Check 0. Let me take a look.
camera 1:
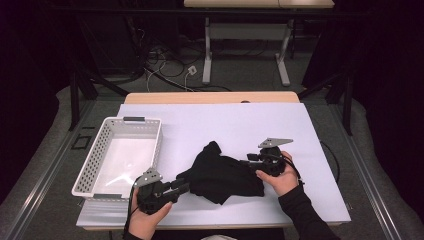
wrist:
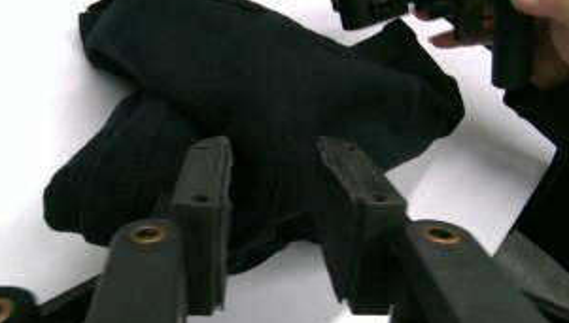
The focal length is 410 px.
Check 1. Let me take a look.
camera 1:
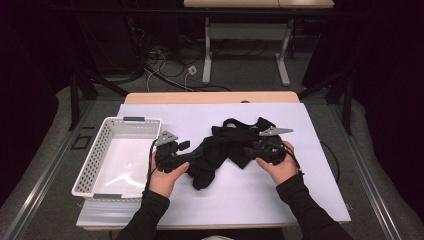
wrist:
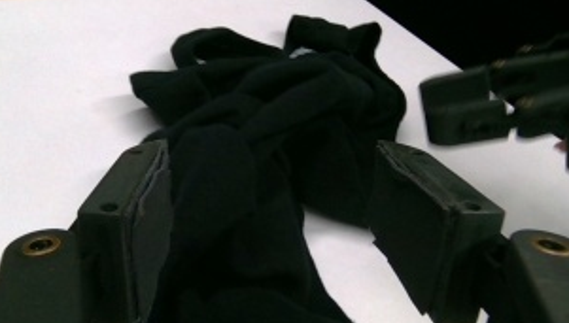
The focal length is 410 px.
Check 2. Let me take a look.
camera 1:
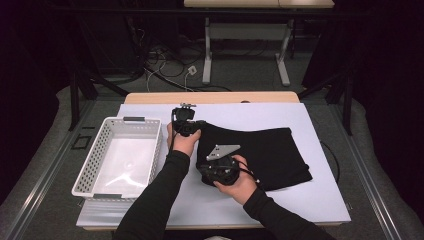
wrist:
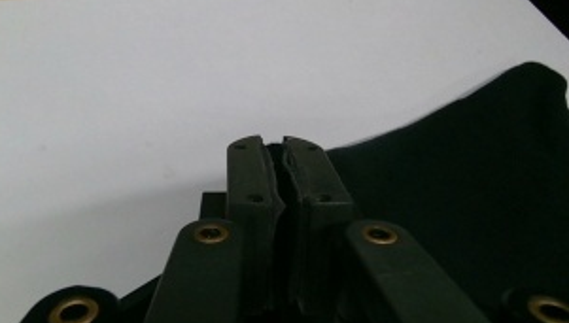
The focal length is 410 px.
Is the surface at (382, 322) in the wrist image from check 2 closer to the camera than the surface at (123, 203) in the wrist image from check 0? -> yes
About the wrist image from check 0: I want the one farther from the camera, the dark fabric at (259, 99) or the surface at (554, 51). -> the surface at (554, 51)
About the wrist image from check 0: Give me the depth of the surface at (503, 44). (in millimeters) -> 291 mm
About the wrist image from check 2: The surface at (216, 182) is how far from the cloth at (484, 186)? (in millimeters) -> 165 mm
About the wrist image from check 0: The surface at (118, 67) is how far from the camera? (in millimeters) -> 235 mm
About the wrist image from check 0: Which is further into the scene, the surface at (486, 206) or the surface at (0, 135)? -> the surface at (486, 206)
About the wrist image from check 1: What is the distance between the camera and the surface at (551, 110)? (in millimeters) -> 216 mm
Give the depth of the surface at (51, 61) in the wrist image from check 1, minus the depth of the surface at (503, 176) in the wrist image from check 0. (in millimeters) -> -69 mm
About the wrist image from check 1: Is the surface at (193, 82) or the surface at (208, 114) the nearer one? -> the surface at (208, 114)
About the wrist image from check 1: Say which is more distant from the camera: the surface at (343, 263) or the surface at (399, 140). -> the surface at (399, 140)
